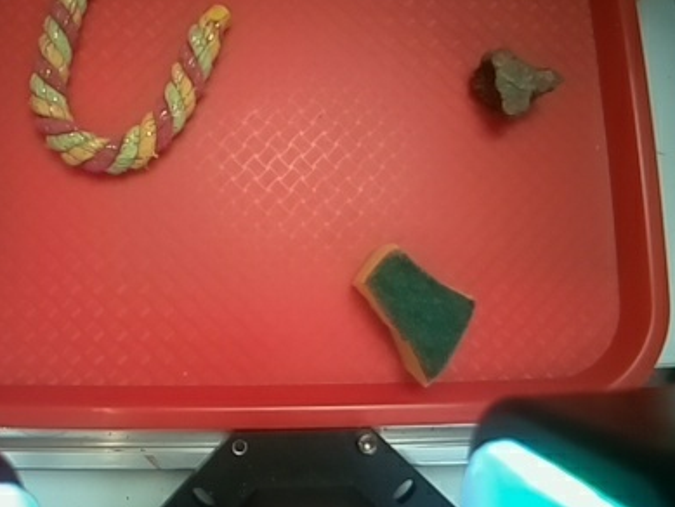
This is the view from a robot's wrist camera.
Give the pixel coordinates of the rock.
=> 514,82
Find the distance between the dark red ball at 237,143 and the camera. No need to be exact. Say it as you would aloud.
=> No dark red ball in this image
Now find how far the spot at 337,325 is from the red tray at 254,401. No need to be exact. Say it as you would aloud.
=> Six centimetres
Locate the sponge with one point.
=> 415,311
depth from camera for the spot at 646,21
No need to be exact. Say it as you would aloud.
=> Thirty-five centimetres
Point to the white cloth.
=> Not found
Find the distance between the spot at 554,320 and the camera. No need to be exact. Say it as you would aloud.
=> Thirty-one centimetres
